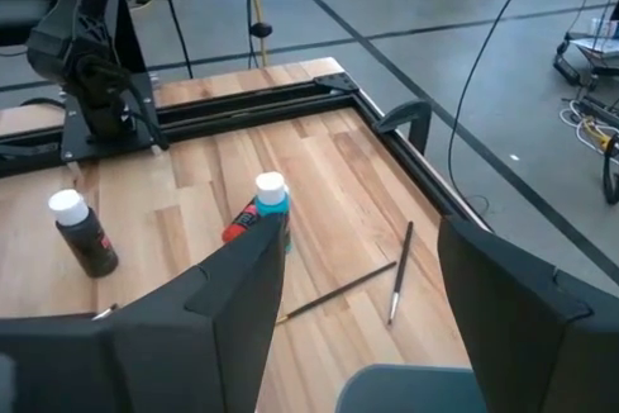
<question>Suppose a coordinate system puts the teal paint bottle at (274,190) at a higher x than the white cap at (68,205). Toward which image side, left or right, does x increase?</question>
<answer>Right</answer>
<question>If the teal paint bottle at (274,190) switched sides relative to the gripper, would it end up on the camera's left?</question>
<answer>No</answer>
